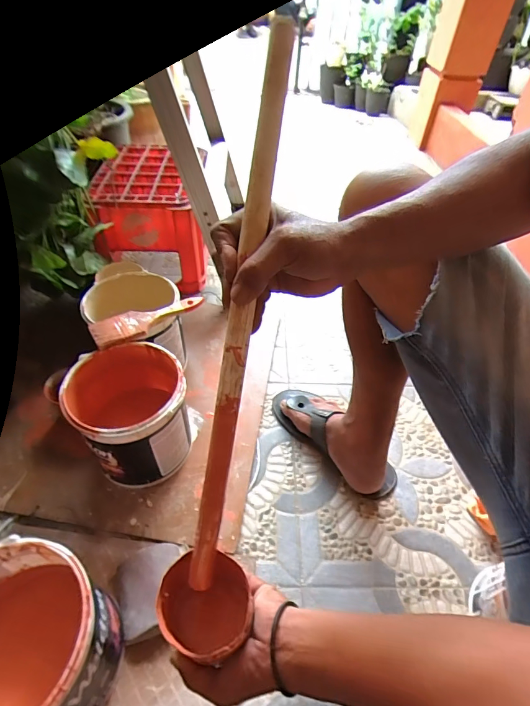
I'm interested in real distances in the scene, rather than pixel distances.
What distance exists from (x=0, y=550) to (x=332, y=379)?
2.134ft

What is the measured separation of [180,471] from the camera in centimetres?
68.2

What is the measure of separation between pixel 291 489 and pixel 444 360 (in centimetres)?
38.2

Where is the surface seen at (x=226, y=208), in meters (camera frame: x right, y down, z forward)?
(-0.140, -0.522, 1.354)

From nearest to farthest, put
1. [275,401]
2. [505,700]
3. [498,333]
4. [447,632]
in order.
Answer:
1. [505,700]
2. [447,632]
3. [498,333]
4. [275,401]

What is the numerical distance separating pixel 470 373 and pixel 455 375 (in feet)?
0.049

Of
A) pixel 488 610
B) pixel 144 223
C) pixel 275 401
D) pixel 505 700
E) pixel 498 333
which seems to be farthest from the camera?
pixel 144 223

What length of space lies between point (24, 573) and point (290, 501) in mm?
398

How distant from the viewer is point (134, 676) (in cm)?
48.6

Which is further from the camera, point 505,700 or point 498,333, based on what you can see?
point 498,333

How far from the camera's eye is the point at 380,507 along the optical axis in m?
0.663

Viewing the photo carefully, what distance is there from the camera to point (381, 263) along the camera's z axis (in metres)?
0.351

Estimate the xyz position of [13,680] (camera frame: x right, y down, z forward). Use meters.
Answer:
(-0.287, 0.374, 0.429)

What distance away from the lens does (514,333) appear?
408 mm

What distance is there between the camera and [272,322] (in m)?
0.946

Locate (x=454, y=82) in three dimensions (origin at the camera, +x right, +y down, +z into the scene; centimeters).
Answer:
(81.1, -115.8, 160.7)

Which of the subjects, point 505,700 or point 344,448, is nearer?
point 505,700

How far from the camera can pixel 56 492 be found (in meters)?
0.639

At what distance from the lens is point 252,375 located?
0.844 metres

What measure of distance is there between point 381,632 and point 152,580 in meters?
0.359

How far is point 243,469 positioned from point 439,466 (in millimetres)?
376

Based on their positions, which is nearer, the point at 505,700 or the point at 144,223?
the point at 505,700

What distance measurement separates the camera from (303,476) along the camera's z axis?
0.695m
